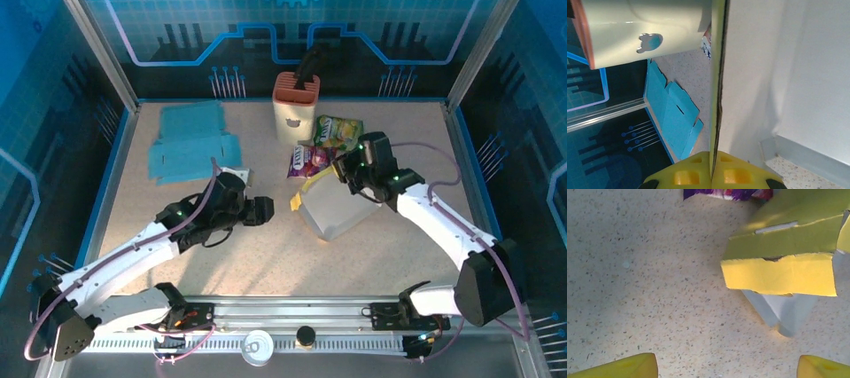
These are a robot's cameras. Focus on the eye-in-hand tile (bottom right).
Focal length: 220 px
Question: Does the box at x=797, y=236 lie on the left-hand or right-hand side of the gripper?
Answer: Right.

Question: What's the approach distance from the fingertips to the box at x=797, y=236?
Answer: About 11.1 cm.

